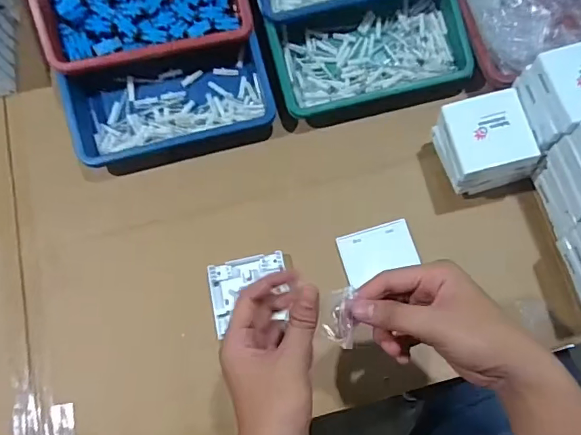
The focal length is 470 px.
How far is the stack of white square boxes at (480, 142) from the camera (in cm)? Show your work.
Edges: (438, 157), (530, 127)
Physical size ≈ 11.1 cm
Size in the image = √((530 − 438)² + (157 − 127)²) = 97 px
Depth = focal length × physical size / size in the image = 470 × 11.1 / 97 = 53.8 cm
